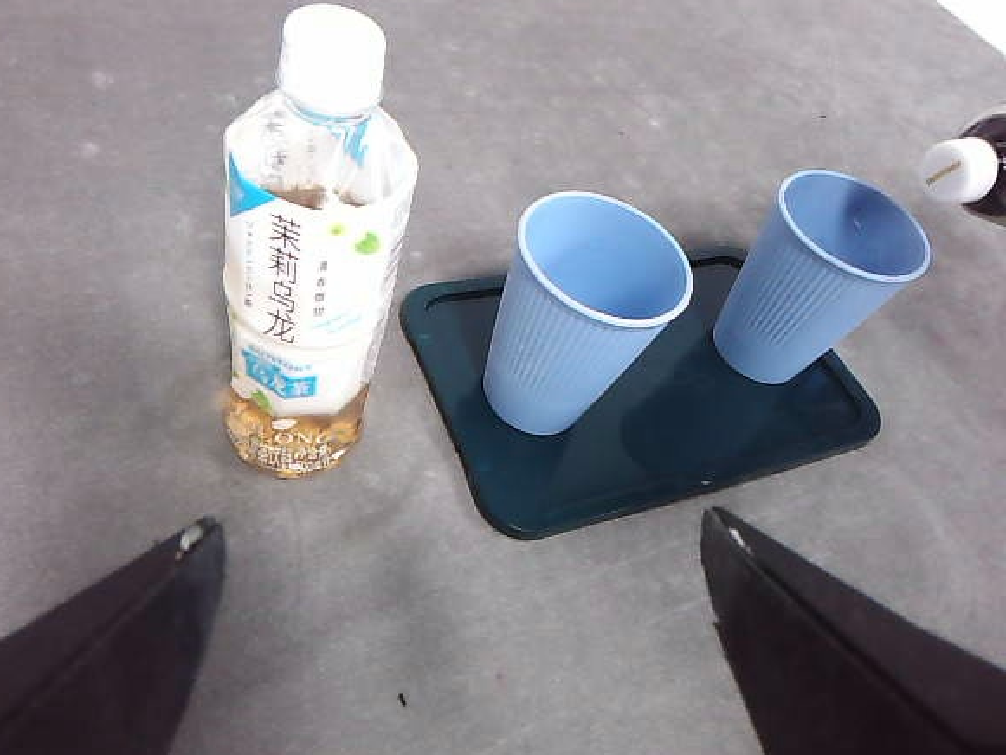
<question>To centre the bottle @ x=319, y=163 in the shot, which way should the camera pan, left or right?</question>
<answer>left</answer>
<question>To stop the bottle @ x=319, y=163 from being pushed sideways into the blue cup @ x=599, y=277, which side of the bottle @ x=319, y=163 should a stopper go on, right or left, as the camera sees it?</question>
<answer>right</answer>
